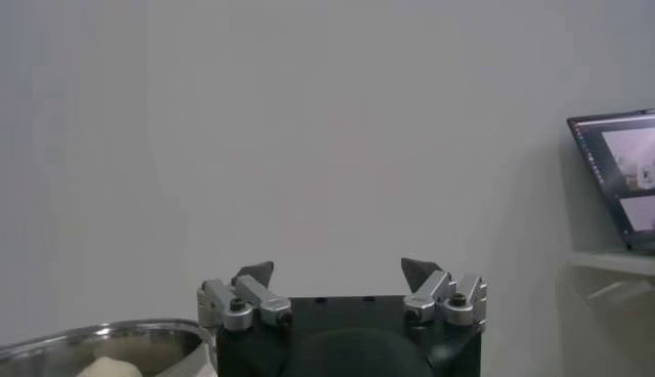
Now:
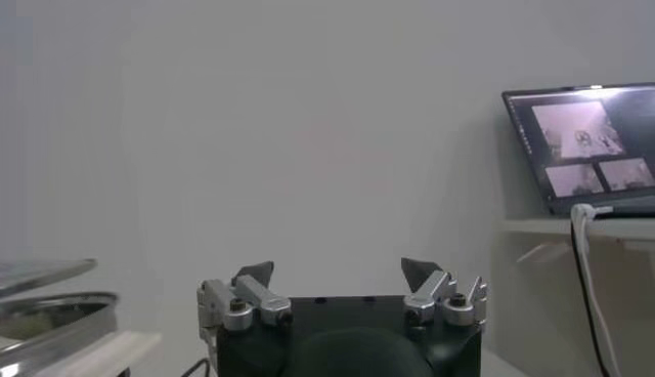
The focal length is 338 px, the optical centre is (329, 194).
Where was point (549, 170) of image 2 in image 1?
[624, 201]
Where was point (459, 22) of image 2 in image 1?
[519, 49]
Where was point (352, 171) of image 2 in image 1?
[411, 202]
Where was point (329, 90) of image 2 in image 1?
[387, 122]
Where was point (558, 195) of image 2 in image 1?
[635, 228]
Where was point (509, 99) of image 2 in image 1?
[575, 126]
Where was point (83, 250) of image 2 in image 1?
[162, 274]
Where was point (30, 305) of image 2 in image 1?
[131, 327]
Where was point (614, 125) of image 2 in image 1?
out of view
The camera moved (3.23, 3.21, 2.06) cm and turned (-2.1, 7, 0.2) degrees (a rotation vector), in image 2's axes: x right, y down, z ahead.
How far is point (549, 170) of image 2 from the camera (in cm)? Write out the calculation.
In image 1: (624, 201)
Lens distortion: small
Corrected for the turn = (624, 201) rotated by (2.1, -7, -0.2) degrees = (558, 188)
Shift in y = 188 - 170 = 18 px
Pixels from centre = 188 - 194 = -6 px
Depth = (focal length * move down - pixels from centre * move ahead) / shift = (338 * 3.21 - (-6) * 2.06) / 18 = (1084.98 - (-12.36)) / 18 = 1097.34 / 18 = 61.0 cm
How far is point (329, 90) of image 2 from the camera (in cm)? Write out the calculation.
In image 1: (387, 122)
Lens distortion: small
Corrected for the turn = (387, 122) rotated by (2.1, -7, -0.2) degrees = (345, 110)
Shift in y = 110 - 90 = 20 px
Pixels from centre = 110 - 194 = -84 px
Depth = (focal length * move down - pixels from centre * move ahead) / shift = (338 * 3.21 - (-84) * 2.06) / 20 = (1084.98 - (-173.04)) / 20 = 1258.02 / 20 = 62.9 cm
